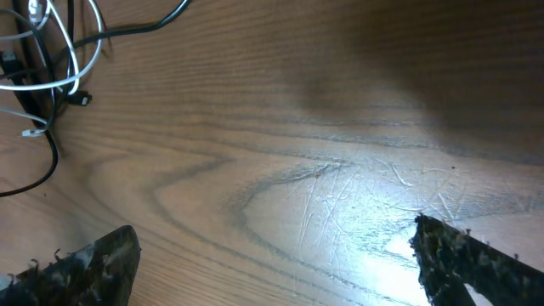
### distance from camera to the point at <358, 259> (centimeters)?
16.0 cm

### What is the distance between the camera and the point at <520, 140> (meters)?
0.114 m

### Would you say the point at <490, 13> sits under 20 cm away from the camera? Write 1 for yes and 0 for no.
1

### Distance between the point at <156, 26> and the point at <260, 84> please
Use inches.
3.8 in

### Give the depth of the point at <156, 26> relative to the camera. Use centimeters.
19.9 cm

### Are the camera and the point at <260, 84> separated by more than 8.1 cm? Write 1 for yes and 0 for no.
1

